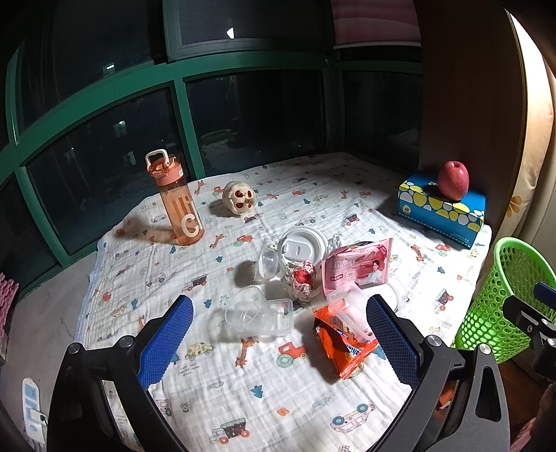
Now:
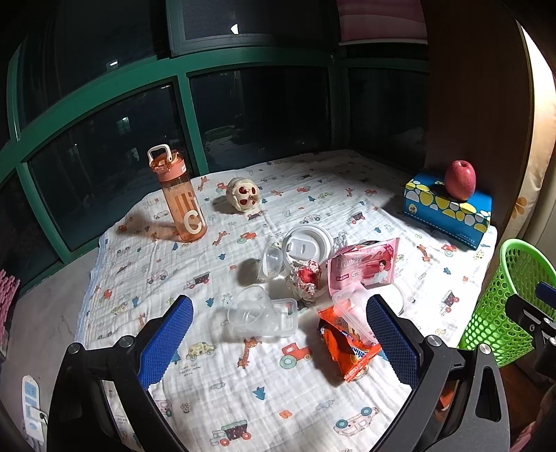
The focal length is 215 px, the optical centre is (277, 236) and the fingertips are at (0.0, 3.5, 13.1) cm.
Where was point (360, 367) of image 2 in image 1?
[355, 365]
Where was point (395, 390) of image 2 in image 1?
[390, 387]
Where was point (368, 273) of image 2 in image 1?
[362, 273]
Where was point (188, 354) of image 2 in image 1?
[187, 354]
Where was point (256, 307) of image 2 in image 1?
[253, 308]
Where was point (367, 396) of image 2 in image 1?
[363, 393]
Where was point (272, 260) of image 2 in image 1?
[268, 261]
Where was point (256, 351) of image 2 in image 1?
[253, 350]
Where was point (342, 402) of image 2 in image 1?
[338, 399]
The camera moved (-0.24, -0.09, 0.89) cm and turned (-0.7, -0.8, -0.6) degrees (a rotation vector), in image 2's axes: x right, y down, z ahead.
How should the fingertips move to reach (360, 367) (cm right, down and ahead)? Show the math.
Same point in image 1: (355, 365)
Lens distortion: too large to triangulate
Estimated depth ≈ 21.6 cm
Right of the camera ≈ 10.3 cm
Down from the camera ≈ 16.3 cm
Offset = (right, down, depth) - fingertips = (10.3, 16.3, 21.6) - (0.0, 3.5, 13.1) = (10.3, 12.8, 8.5) cm
Would closing now pinch that exact spot? no
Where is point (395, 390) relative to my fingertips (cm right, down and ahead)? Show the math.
Same point in image 1: (390, 387)
Lens distortion: too large to triangulate
Estimated depth ≈ 18.5 cm
Right of the camera ≈ 14.8 cm
Down from the camera ≈ 19.3 cm
Offset = (right, down, depth) - fingertips = (14.8, 19.3, 18.5) - (0.0, 3.5, 13.1) = (14.8, 15.8, 5.4) cm
Would closing now pinch that exact spot? no
